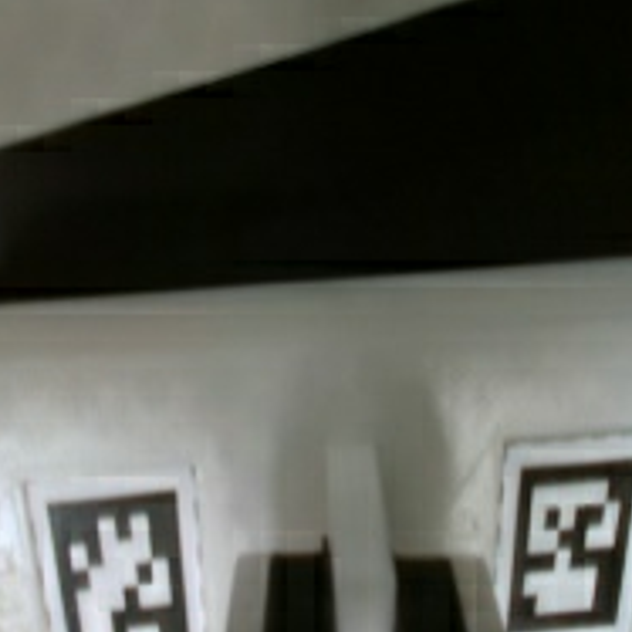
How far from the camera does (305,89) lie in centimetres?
8.4

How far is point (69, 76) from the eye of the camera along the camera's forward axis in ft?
0.224

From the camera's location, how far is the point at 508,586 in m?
0.082

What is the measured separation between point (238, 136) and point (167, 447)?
0.097 feet

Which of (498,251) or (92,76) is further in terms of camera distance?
(498,251)

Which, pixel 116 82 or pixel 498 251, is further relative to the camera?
pixel 498 251

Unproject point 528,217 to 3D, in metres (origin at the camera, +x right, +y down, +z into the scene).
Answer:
(0.036, -0.009, 0.091)

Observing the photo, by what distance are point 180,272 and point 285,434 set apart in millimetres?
27

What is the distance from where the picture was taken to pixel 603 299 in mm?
75

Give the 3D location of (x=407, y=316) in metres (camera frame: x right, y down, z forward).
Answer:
(0.013, 0.000, 0.074)

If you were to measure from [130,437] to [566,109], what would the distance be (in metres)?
0.073

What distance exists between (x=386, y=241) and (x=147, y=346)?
40mm

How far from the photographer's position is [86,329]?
0.073 meters

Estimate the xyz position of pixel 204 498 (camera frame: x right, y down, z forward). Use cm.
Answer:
(-1.6, 1.5, 7.7)

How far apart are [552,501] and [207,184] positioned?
6.0 centimetres

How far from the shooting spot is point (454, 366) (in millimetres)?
75

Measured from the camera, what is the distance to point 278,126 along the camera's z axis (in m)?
0.085

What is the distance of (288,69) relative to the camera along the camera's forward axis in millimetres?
83

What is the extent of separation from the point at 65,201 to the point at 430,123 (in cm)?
5.9

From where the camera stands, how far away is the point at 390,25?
0.082 metres
